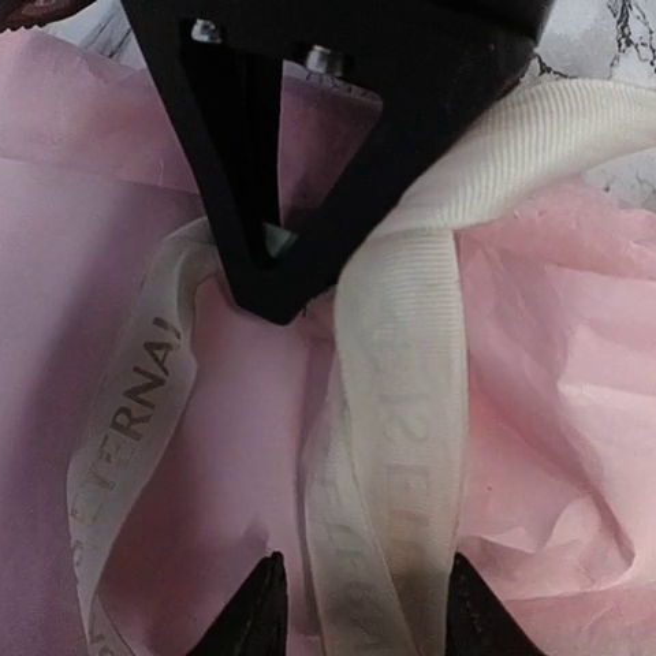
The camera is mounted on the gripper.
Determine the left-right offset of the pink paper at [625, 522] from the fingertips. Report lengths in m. 0.059 m to the right.
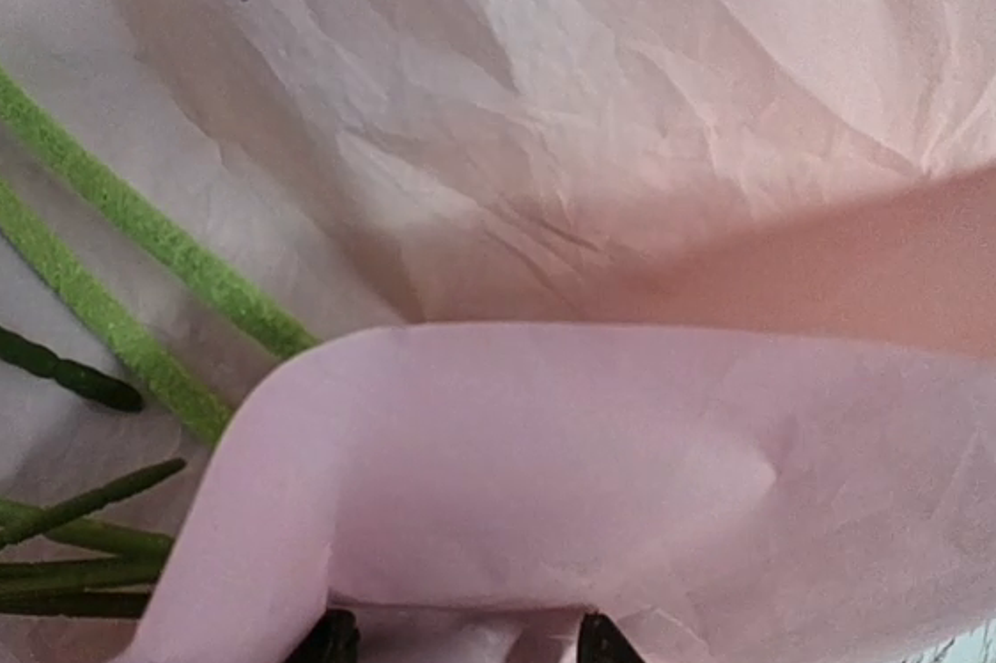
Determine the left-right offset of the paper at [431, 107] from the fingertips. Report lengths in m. 0.007 m to the left.
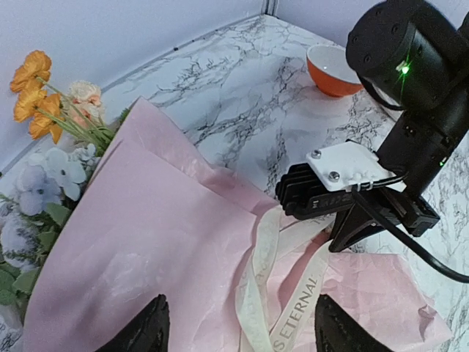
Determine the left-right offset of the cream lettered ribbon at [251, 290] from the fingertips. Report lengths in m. 0.009 m to the right.
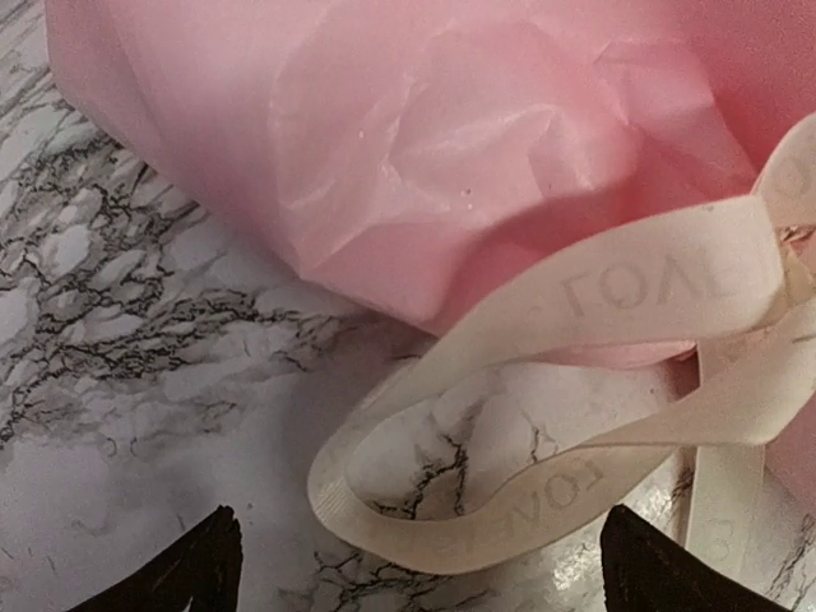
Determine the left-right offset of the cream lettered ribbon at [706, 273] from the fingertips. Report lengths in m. 0.049 m to the right.
